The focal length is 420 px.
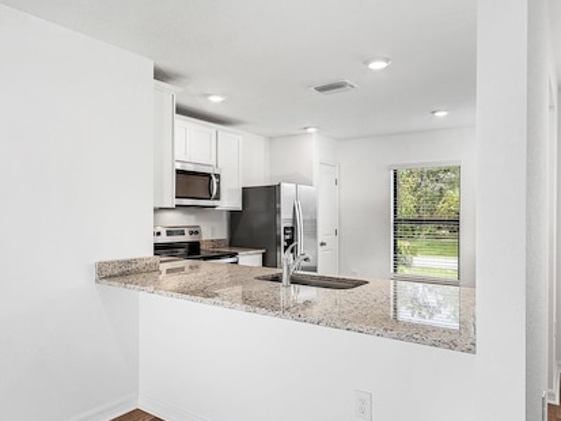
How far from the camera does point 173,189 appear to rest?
338 cm

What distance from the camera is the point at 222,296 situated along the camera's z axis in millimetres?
1987

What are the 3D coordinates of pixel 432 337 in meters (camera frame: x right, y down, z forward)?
(0.51, 0.42, 1.39)

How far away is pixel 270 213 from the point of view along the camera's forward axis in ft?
15.9

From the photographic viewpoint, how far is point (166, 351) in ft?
8.79

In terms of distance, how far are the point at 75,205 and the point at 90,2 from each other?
1.11 meters

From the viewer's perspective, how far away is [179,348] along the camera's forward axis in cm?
260

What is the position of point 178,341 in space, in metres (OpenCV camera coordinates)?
(-0.64, 0.82, 2.62)

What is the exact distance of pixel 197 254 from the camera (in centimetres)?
446

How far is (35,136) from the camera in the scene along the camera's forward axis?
2.33 metres

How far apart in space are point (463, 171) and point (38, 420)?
194 inches

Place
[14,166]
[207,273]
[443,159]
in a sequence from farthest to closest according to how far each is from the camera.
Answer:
[443,159]
[207,273]
[14,166]

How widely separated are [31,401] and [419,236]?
466 cm

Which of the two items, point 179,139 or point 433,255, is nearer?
point 179,139

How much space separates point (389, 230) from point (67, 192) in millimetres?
4243

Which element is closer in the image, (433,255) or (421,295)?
(421,295)

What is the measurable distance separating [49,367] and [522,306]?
239 cm

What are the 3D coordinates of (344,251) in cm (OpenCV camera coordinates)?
(93, 61, 609)

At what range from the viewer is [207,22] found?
93.5 inches

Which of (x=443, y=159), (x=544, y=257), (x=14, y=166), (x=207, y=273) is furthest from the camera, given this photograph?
(x=443, y=159)

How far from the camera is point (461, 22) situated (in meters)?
2.32

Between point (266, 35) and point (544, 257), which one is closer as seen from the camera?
point (544, 257)

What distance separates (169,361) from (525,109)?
7.82 feet
